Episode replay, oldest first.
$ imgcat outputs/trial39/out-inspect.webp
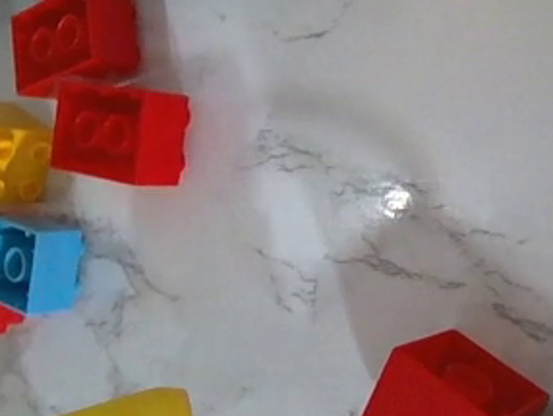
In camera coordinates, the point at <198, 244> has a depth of 27.2 cm.
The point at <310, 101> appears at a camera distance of 24.0 cm.
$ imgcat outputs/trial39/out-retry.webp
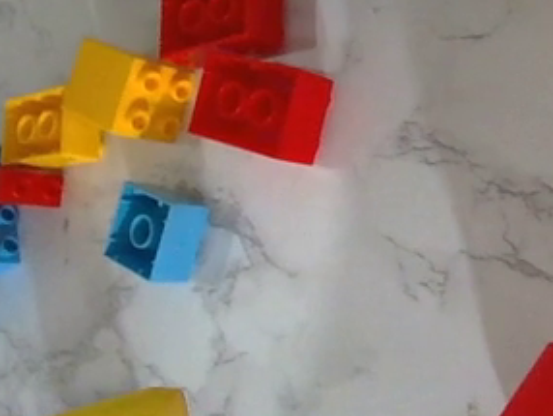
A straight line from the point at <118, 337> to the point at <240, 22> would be 14.7 cm long.
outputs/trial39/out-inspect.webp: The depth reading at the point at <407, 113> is 21.7 cm.
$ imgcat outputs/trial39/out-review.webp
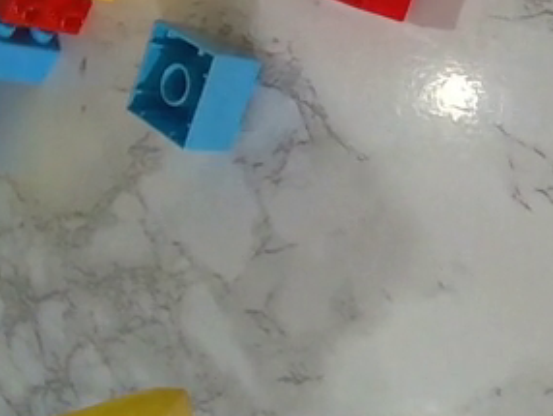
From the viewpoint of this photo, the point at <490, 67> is 19.0 cm away.
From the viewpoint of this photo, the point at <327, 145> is 22.7 cm away.
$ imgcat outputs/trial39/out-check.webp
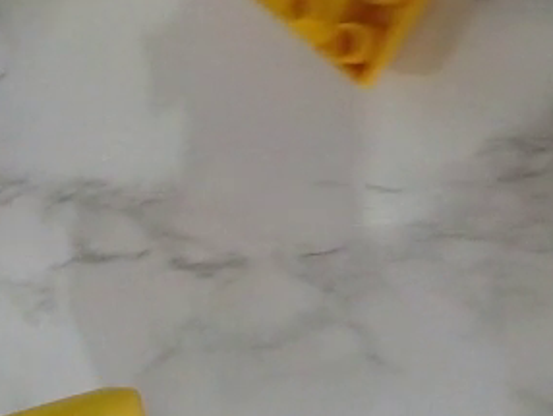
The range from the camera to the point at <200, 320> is 23.9 cm.
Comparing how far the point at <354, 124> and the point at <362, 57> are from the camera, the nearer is the point at <362, 57>.
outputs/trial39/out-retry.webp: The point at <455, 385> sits 23.6 cm from the camera.
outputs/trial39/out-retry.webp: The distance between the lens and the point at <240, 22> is 28.4 cm.
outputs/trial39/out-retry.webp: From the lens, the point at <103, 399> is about 34.5 cm away.
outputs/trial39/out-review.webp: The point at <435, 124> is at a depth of 20.2 cm.
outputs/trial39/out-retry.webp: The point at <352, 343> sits 26.2 cm from the camera.
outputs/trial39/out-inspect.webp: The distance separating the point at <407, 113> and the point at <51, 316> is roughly 18.2 cm.
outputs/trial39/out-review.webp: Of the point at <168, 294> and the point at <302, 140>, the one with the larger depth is the point at <168, 294>.
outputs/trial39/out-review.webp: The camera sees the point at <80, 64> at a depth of 30.8 cm.
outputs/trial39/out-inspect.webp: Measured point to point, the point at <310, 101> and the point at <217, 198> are 5.0 cm apart.
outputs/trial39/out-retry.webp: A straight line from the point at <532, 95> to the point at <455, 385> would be 9.3 cm long.
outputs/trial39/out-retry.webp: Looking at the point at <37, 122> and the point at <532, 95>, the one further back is the point at <37, 122>.
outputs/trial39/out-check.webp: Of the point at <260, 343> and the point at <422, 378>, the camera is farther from the point at <260, 343>.
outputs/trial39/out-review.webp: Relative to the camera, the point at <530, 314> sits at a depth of 18.5 cm.
